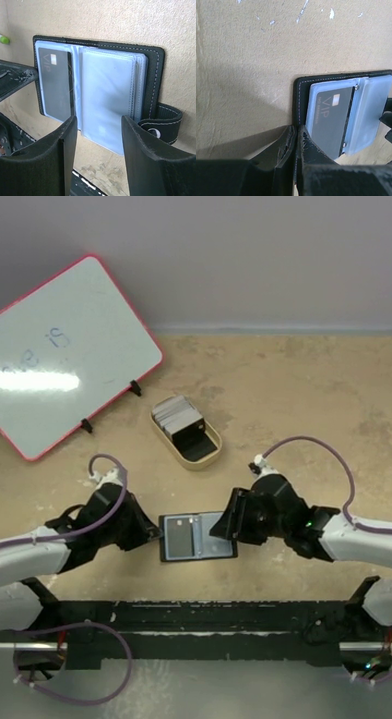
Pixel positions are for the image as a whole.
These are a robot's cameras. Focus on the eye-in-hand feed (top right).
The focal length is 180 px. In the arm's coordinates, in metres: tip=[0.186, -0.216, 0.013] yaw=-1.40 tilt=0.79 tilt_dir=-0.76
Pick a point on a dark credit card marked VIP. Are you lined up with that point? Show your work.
Dark credit card marked VIP: at (331, 119)
Going straight down, the gripper lands at: (293, 126)
Error right in the image ≈ 0.040 m
Error up in the image ≈ -0.004 m
Image right, in the arm's axes = (cos(yaw), sin(yaw)) = (cos(-1.40), sin(-1.40)) = (0.170, -0.985)
Image up, in the arm's axes = (-sin(yaw), cos(yaw)) = (0.985, 0.170)
Move = error right * image right + error up * image up = 0.040 * (0.170, -0.985) + (-0.004) * (0.985, 0.170) = (0.003, -0.040) m
Goal = tip + move = (0.186, -0.216) + (0.003, -0.040) = (0.189, -0.256) m
Distance to move = sqrt(0.003^2 + (-0.040)^2) = 0.040 m
Lined up (within 0.02 m)? 0.040 >= 0.02, so no
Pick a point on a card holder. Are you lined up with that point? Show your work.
Card holder: at (300, 98)
Going straight down, the gripper lands at: (293, 126)
Error right in the image ≈ 0.004 m
Error up in the image ≈ 0.027 m
Image right, in the arm's axes = (cos(yaw), sin(yaw)) = (cos(-1.40), sin(-1.40)) = (0.170, -0.985)
Image up, in the arm's axes = (-sin(yaw), cos(yaw)) = (0.985, 0.170)
Move = error right * image right + error up * image up = 0.004 * (0.170, -0.985) + 0.027 * (0.985, 0.170) = (0.027, 0.001) m
Goal = tip + move = (0.186, -0.216) + (0.027, 0.001) = (0.213, -0.215) m
Distance to move = sqrt(0.027^2 + 0.001^2) = 0.027 m
Lined up (within 0.02 m)? 0.027 >= 0.02, so no
